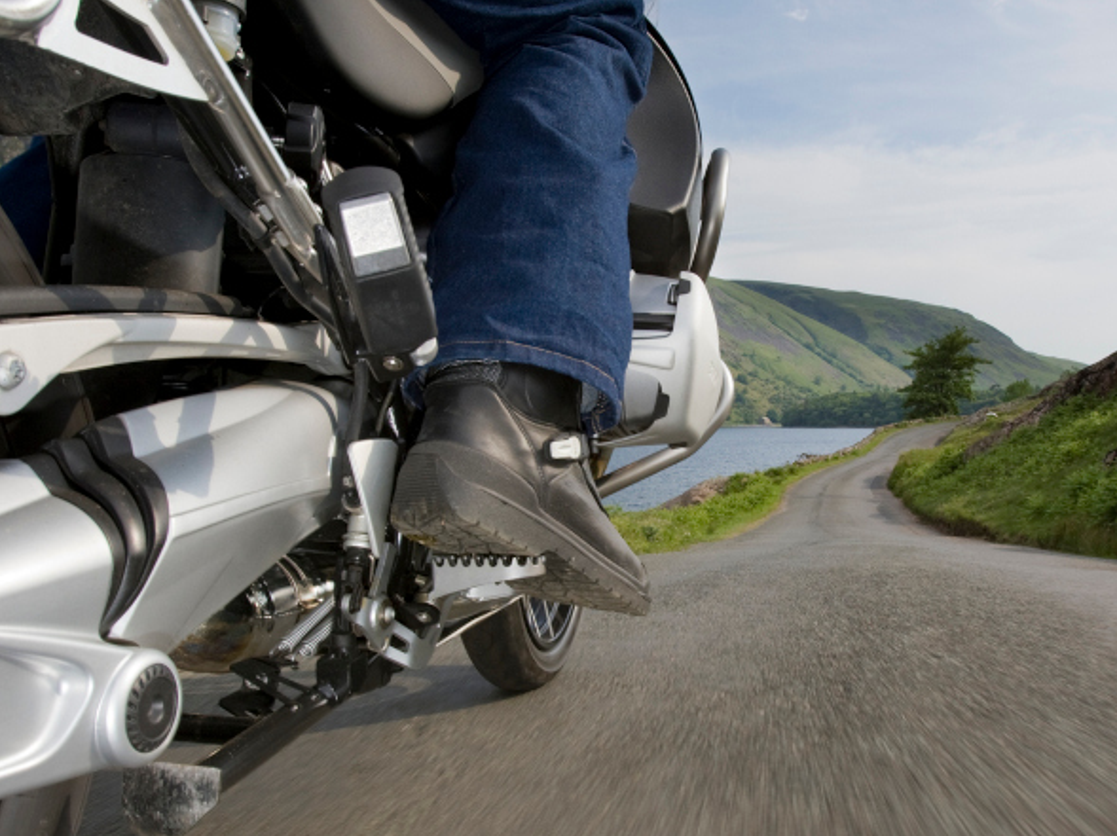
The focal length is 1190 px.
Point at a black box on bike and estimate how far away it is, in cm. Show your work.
Location: (380, 266)
Endpoints: (353, 167), (408, 366)
Apparent size = √((408 - 353)² + (366 - 167)²) = 206 px
True size ≈ 12.9 cm
Distance from the camera = focal length · true size / apparent size = 1190 · 12.9 / 206 = 74.5 cm
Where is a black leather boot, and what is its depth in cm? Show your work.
Location: (516, 484)
Endpoints: (425, 381), (630, 615)
Apparent size = √((630 - 425)² + (615 - 381)²) = 311 px
True size ≈ 22.1 cm
Distance from the camera = focal length · true size / apparent size = 1190 · 22.1 / 311 = 84.6 cm
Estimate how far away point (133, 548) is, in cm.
61.6
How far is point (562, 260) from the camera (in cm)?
89.2
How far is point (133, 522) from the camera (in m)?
0.620
